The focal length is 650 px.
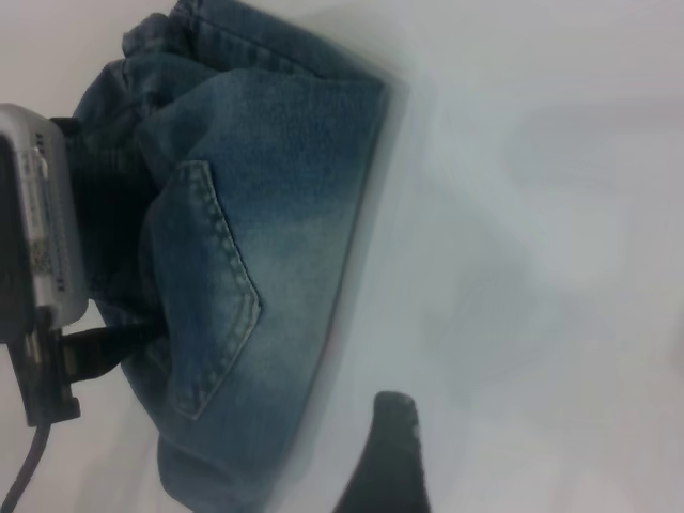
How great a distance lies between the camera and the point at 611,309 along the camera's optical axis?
228 millimetres

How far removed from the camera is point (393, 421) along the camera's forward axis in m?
0.112

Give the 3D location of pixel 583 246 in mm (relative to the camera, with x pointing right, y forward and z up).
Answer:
(88, 235, 6)

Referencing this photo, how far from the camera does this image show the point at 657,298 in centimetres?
21.8

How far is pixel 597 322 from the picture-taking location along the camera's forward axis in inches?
9.07

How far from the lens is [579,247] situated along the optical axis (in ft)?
0.773

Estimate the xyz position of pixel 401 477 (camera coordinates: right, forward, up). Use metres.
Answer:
(0.009, 0.095, -0.031)

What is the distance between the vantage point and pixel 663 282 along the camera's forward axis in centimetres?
21.7

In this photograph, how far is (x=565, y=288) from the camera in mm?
238

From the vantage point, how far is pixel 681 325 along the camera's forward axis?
0.699 ft

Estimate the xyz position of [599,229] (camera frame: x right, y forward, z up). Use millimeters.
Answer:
(93, 231, 12)

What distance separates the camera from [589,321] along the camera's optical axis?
9.14 inches
